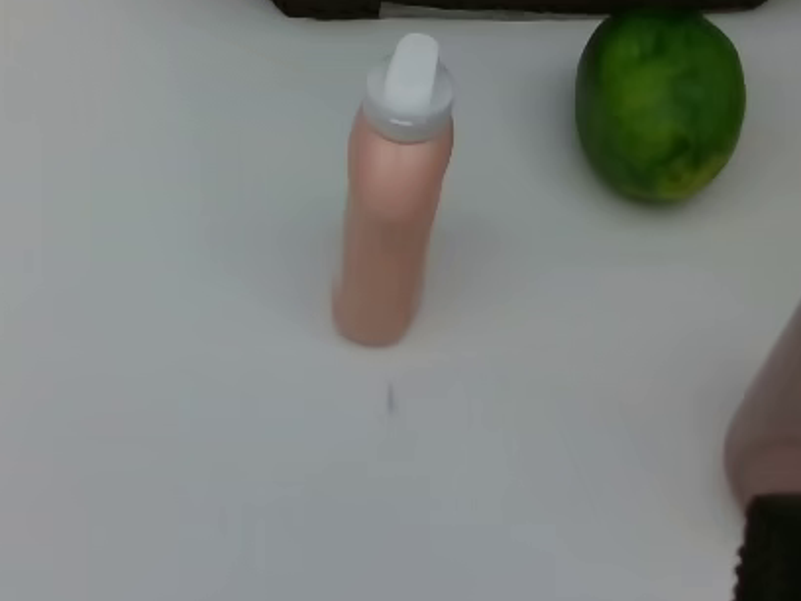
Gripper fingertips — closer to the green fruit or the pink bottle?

The pink bottle.

